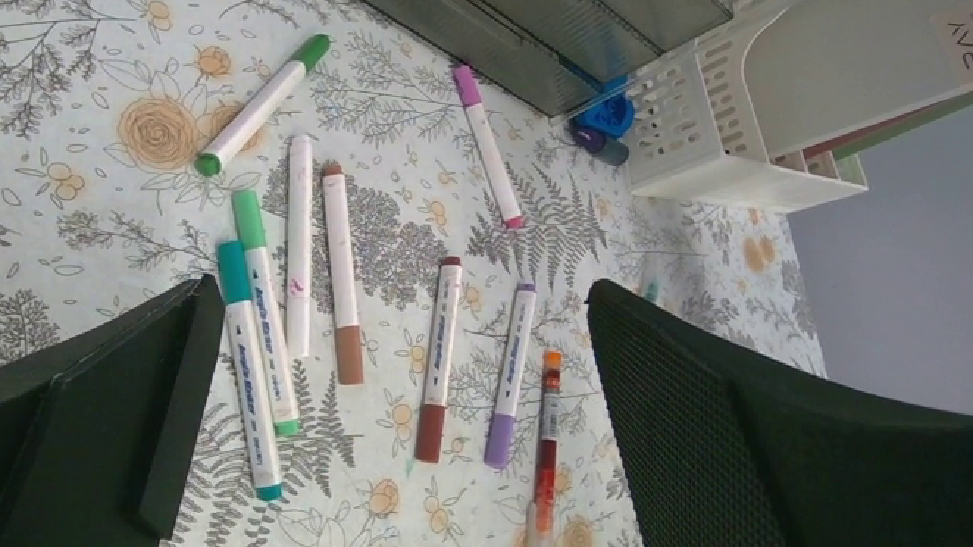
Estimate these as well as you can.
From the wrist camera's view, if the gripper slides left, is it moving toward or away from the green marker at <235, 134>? toward
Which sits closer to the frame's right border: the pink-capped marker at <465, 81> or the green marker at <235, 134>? the pink-capped marker
